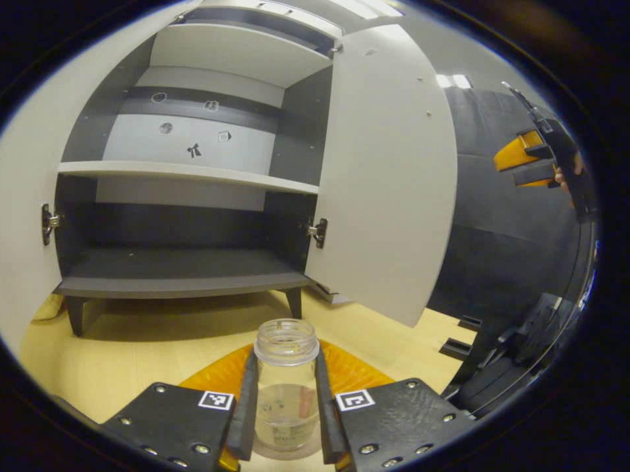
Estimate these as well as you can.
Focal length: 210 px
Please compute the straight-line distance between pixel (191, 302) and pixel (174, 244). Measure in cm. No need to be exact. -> approx 19 centimetres
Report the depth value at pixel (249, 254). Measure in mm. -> Depth: 517 millimetres.
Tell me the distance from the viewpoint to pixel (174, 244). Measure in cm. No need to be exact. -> Roughly 47 centimetres.
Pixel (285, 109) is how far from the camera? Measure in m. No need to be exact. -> Approximately 0.56 metres.
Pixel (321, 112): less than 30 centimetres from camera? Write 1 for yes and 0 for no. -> 0
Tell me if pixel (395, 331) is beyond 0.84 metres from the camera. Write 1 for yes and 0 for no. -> 0
